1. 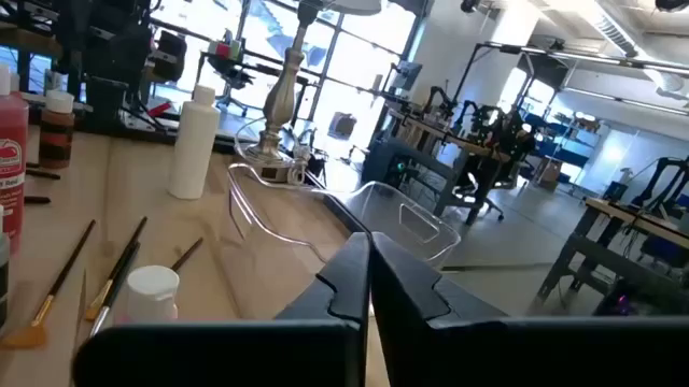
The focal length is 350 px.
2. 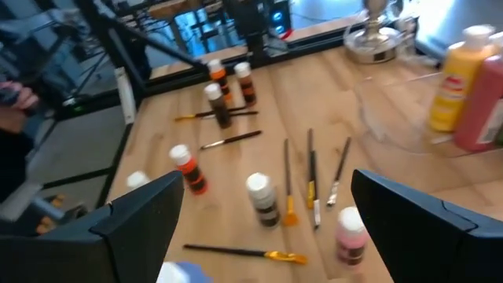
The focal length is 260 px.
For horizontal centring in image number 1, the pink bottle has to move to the right.
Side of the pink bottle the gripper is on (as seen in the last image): left
